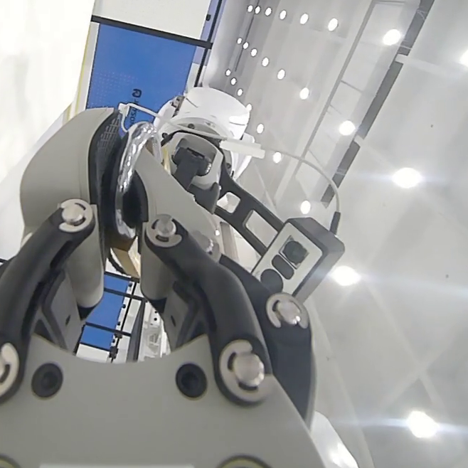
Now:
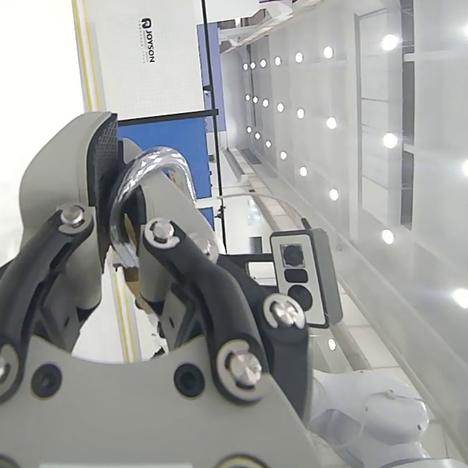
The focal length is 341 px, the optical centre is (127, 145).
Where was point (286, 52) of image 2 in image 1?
[295, 9]
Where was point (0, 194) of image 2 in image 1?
out of view
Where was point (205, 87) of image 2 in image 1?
[208, 16]
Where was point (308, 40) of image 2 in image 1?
[320, 5]
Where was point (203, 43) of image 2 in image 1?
out of view
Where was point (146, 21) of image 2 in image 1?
out of view
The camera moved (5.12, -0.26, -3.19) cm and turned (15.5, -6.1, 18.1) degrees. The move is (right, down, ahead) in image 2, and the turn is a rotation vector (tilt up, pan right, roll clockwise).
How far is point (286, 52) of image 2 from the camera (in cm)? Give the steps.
In image 1: (295, 9)
Lens distortion: small
Without the rotation = (295, 9) rotated by (-15.5, 6.1, -18.1) degrees = (289, 54)
Shift in x = 289 - 286 = 3 px, too small to triangulate
Depth: about 1130.7 cm
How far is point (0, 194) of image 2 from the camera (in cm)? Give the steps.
In image 1: out of view, so can't triangulate
Depth: about 40.7 cm
